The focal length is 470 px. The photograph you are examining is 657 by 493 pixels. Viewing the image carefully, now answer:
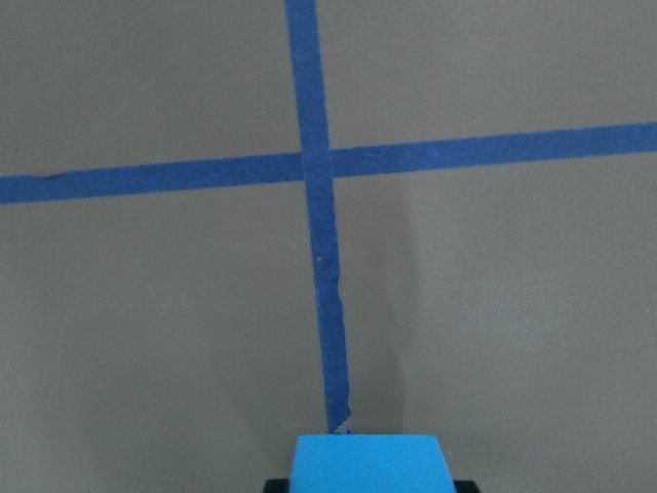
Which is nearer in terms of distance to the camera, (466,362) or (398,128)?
(398,128)

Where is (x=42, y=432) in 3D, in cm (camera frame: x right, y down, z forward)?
(-11.7, 7.7, 19.3)

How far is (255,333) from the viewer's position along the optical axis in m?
0.182

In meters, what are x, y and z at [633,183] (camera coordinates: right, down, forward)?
(0.108, -0.022, 0.167)

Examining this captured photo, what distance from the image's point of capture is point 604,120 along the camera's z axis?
16.2cm

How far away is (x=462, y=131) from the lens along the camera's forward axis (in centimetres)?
16.3

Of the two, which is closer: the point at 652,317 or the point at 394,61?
the point at 394,61

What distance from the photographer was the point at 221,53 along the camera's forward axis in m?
0.158

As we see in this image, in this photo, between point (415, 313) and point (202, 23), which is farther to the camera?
point (415, 313)

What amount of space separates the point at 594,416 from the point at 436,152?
0.124m

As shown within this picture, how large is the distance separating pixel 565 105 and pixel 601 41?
0.023 meters

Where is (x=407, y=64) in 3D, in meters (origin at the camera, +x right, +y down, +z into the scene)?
(0.026, -0.060, 0.159)

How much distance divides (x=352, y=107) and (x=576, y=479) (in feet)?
0.576

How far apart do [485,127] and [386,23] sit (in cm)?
4.8

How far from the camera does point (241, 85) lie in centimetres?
16.1

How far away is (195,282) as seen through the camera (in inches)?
6.98

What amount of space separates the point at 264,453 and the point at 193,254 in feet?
0.287

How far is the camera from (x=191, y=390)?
0.188 meters

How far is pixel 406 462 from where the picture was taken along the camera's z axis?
0.492 ft

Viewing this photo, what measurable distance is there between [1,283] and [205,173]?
90mm

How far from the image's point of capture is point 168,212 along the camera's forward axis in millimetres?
171
